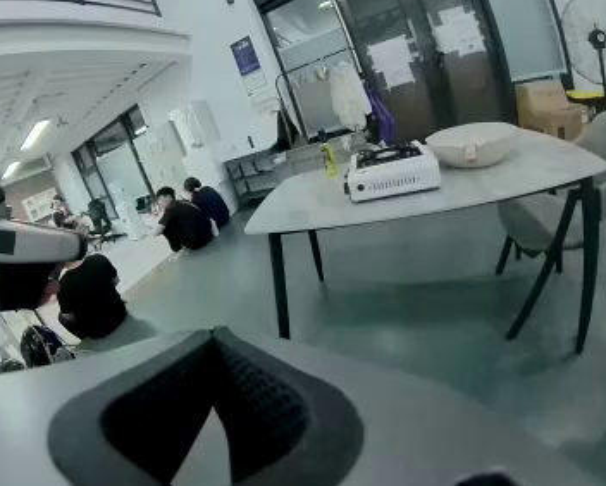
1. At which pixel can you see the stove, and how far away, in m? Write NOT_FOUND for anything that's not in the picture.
[395, 174], 0.75m
